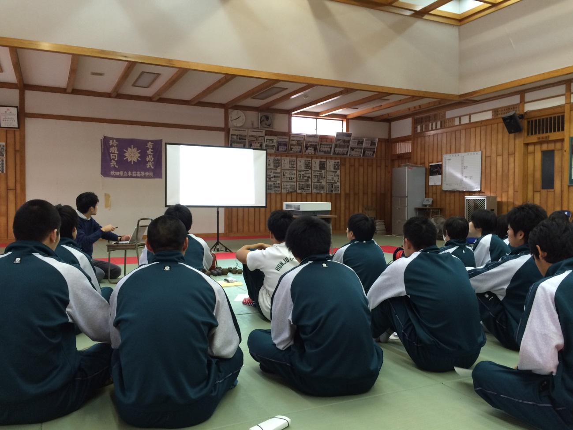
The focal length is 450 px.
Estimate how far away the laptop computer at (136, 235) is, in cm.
511.7
